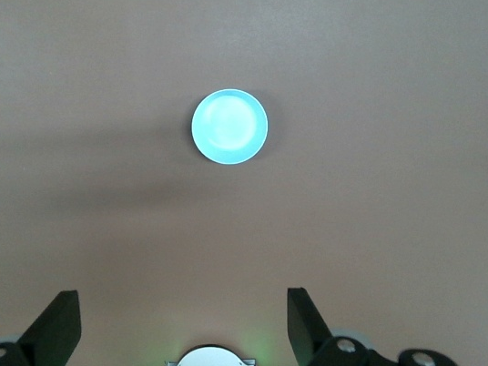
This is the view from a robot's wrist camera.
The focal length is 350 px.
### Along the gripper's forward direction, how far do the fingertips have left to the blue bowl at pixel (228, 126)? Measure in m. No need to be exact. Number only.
0.44

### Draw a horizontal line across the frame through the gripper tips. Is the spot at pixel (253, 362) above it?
no

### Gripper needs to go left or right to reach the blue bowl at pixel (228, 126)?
right

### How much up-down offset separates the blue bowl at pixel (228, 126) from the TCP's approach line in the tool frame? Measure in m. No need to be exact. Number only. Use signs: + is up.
+0.08

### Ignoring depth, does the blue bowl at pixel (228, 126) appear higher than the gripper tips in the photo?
yes

